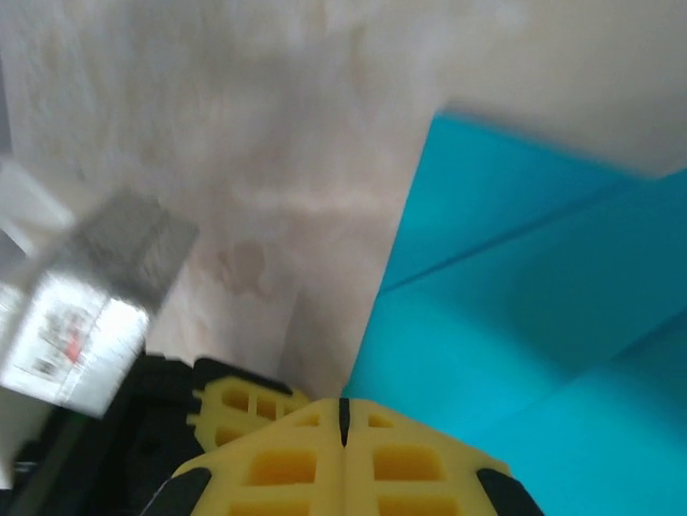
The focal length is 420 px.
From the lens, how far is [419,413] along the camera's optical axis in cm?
13.4

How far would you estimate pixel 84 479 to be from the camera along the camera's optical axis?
10.6 cm

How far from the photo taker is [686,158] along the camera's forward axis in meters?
0.084

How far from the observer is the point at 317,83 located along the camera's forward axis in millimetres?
151

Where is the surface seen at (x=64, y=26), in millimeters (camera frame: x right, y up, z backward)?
(-223, 189, -334)

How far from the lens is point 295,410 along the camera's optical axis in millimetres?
159

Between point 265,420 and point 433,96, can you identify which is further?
point 265,420

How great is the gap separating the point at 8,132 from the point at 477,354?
0.656 m

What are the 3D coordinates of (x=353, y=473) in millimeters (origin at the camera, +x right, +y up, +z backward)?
(1, -31, -63)

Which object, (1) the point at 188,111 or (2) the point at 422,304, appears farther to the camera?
(1) the point at 188,111

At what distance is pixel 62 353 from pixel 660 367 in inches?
5.14

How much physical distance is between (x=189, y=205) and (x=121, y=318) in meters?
0.146

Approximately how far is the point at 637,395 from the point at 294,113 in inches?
5.45

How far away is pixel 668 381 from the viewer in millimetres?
88

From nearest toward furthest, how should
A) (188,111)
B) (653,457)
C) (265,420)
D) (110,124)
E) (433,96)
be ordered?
(653,457), (433,96), (265,420), (188,111), (110,124)

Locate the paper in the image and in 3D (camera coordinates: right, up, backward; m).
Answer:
(537, 324), at (0.049, -0.015, -0.106)

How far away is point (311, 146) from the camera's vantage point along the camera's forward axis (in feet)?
0.515

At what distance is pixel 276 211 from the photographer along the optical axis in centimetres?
17.6
